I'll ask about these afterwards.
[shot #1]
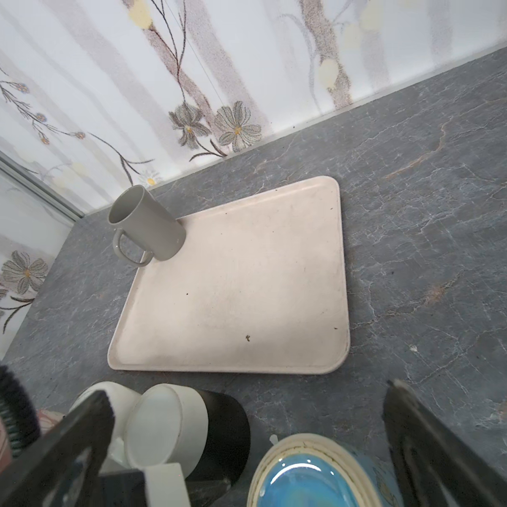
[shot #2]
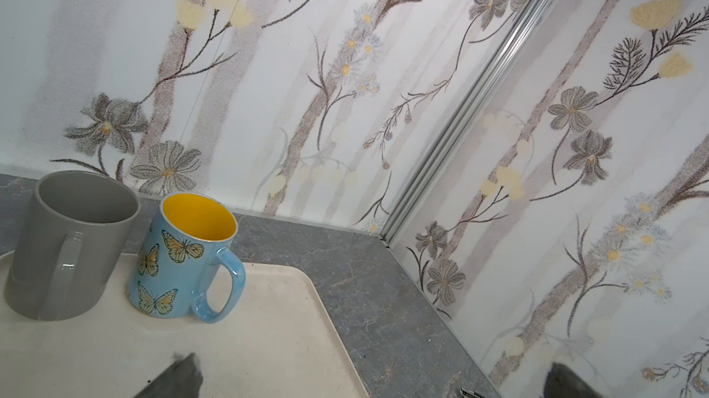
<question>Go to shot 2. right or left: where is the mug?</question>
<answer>left</answer>
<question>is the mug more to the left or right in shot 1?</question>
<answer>left</answer>
